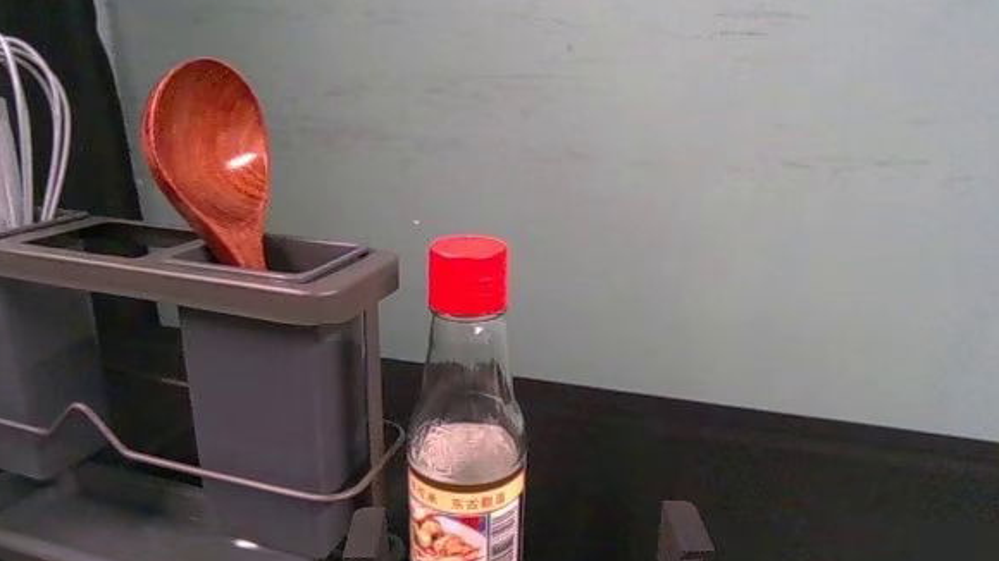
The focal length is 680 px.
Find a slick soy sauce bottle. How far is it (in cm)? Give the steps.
Pixel: (469, 491)
Edges: (410, 441), (526, 441)
Size in pixels = 526 - 410 = 116 px
Real size ≈ 4.3 cm
Depth = focal length * real size / size in pixels = 680 * 4.3 / 116 = 25.2 cm
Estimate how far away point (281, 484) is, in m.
0.259
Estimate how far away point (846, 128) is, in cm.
67.9
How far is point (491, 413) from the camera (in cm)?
24.6
